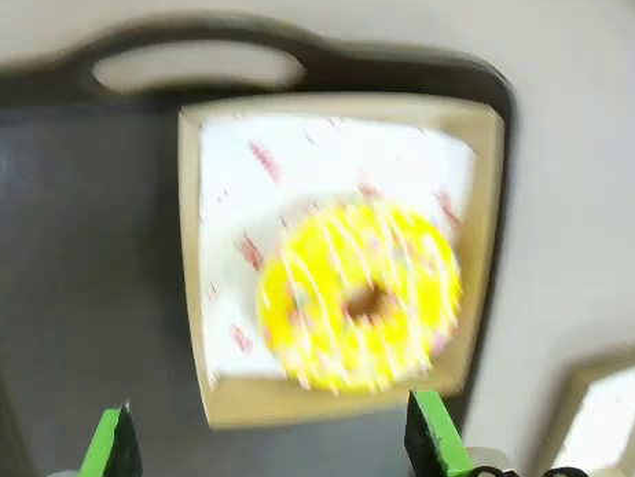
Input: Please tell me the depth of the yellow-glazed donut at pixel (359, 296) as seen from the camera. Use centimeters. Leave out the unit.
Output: 21.1
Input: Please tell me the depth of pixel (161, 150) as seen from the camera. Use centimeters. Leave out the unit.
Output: 21.0
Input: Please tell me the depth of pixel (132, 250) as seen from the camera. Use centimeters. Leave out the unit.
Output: 22.1
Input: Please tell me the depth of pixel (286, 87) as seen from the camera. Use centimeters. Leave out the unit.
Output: 21.2
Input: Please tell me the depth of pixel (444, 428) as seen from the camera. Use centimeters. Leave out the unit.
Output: 11.5
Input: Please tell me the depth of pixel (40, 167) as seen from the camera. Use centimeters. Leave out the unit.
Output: 19.9
